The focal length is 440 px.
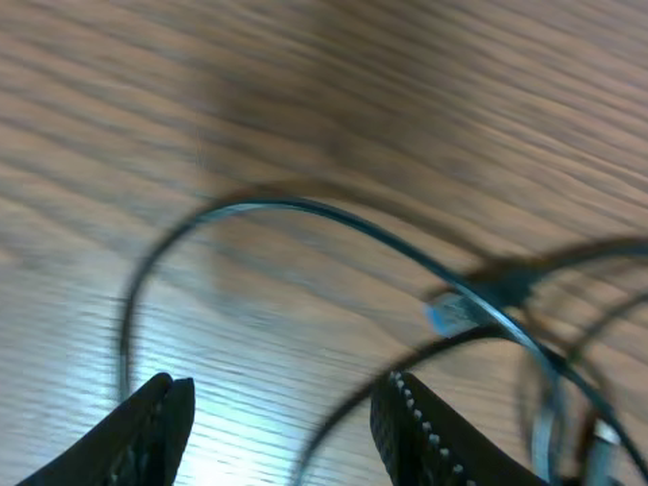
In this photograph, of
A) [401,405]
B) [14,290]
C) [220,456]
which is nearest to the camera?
[401,405]

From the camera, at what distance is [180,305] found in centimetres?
15.5

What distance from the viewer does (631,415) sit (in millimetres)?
193

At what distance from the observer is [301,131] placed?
0.156m

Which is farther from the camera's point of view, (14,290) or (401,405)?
(14,290)

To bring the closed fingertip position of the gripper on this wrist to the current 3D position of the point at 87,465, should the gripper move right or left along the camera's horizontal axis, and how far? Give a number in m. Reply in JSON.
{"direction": "left", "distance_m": 0.022}

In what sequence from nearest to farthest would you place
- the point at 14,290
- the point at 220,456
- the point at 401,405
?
the point at 401,405, the point at 14,290, the point at 220,456

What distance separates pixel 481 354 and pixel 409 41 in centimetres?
12.1

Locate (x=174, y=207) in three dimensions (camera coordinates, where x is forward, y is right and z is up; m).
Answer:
(0.151, -0.053, 0.013)

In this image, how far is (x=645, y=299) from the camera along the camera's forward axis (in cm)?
18.8

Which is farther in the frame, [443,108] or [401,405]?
[443,108]

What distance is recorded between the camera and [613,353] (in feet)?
0.618

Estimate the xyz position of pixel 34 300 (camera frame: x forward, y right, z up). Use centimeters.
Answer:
(14.6, -10.3, -2.0)

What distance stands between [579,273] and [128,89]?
0.183 m

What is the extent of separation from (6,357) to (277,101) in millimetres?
133

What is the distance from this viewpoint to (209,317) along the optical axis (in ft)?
0.517

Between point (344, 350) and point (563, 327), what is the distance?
3.51 inches

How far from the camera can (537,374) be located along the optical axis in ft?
0.602

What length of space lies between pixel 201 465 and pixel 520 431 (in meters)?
0.129

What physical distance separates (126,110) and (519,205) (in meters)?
0.148

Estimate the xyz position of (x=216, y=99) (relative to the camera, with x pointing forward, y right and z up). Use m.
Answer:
(0.149, -0.037, 0.050)

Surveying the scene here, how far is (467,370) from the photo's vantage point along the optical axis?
0.178 metres

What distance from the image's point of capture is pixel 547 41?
16.8 centimetres

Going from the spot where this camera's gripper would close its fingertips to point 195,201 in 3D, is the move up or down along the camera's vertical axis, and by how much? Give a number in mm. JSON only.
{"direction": "up", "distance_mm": 48}

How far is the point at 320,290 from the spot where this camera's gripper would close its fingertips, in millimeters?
71

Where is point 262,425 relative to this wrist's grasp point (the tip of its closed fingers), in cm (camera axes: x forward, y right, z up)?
(7.1, -1.4, -3.6)
